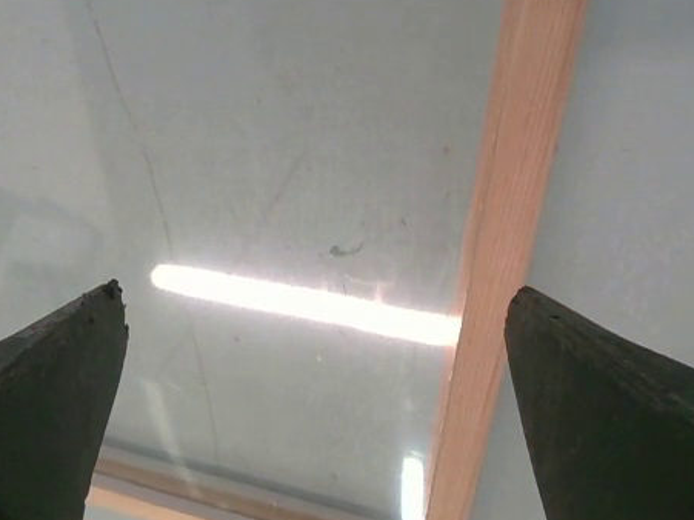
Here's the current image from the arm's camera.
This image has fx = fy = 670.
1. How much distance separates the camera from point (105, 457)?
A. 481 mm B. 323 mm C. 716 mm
B
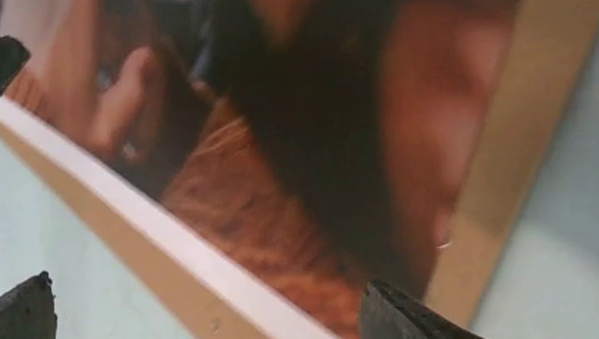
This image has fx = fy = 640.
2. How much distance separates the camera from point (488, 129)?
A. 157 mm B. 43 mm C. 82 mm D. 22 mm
A
